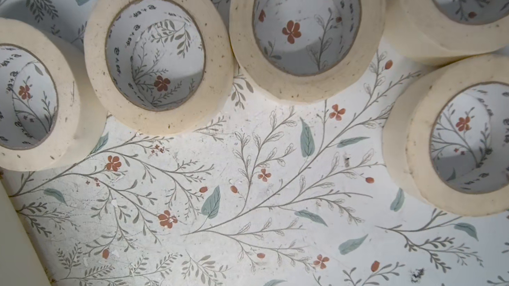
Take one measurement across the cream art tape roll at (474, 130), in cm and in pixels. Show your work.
Actual span ≈ 12.0 cm
Edges: (446, 66), (504, 210)
Apparent span = √((504 - 446)² + (210 - 66)²) = 155 px
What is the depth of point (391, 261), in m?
0.24
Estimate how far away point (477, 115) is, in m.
0.22
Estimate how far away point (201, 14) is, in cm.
18.1
